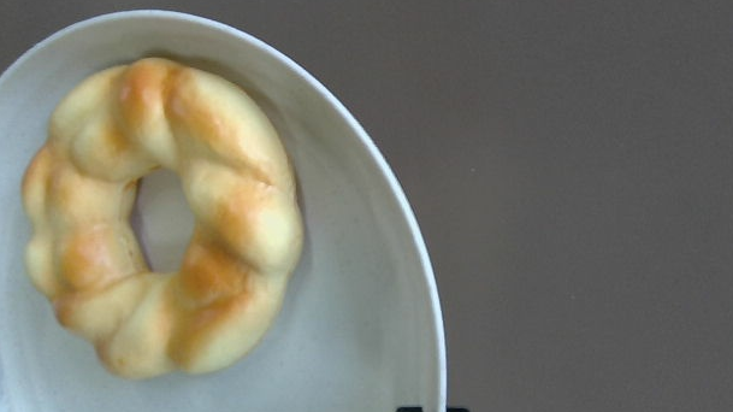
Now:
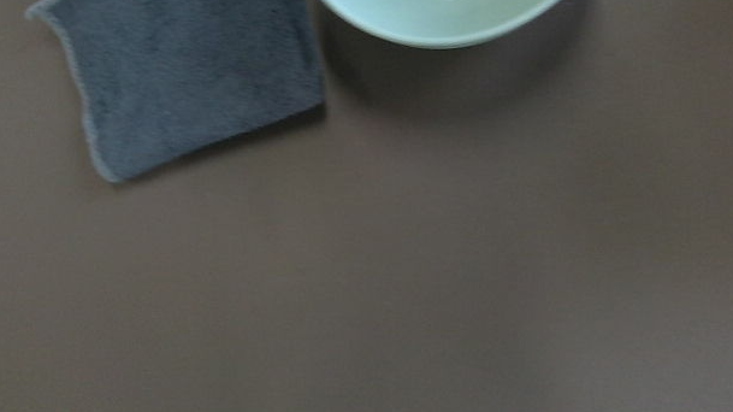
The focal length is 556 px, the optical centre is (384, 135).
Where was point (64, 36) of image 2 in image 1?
out of view
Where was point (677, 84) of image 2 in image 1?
out of view
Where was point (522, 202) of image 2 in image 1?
out of view
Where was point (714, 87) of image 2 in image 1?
out of view
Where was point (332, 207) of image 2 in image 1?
out of view
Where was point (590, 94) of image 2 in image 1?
out of view
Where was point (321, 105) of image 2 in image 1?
out of view
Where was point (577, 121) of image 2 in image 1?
out of view
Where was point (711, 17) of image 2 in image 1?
out of view
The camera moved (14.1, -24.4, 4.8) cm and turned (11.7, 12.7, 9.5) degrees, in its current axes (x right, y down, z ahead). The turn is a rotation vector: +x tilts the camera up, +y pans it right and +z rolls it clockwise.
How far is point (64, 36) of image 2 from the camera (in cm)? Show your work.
Same point in image 1: out of view, so can't triangulate
Depth ~ 30.6 cm
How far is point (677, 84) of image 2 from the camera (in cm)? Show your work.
Same point in image 1: out of view, so can't triangulate
Depth ~ 24.9 cm
